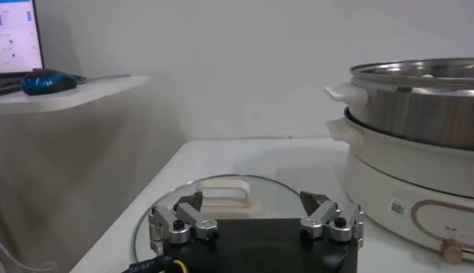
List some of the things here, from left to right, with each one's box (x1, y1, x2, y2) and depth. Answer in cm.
- blue computer mouse: [21, 70, 85, 96], 39.0 cm
- glass pot lid: [132, 174, 306, 261], 38.5 cm
- stainless steel steamer pot: [325, 58, 474, 150], 26.2 cm
- white electric cooker: [327, 111, 474, 264], 28.8 cm

